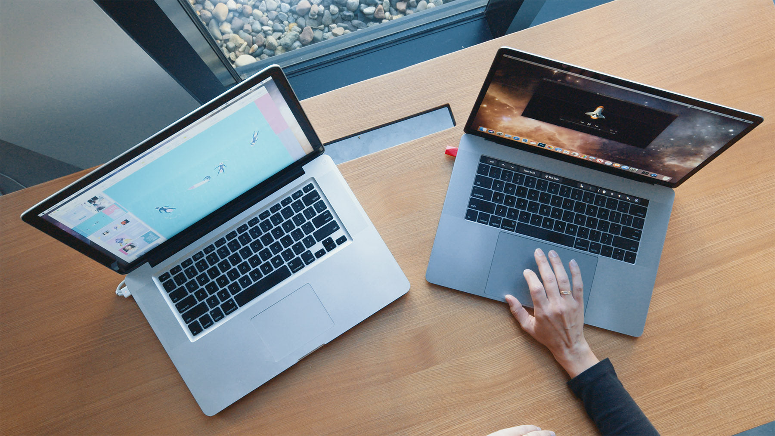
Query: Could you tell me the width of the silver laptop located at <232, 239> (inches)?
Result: Looks like 15.9 inches.
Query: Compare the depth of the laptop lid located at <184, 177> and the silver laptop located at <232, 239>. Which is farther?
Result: That would be the silver laptop.
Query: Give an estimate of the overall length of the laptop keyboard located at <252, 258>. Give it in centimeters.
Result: It's 27.2 centimeters long.
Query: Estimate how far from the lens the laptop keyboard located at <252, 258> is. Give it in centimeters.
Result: 67.8 centimeters, roughly.
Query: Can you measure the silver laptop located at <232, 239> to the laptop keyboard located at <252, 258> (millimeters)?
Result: Roughly 41 millimeters in a straight line.
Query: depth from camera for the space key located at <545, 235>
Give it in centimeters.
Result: The depth is 70.7 centimeters.
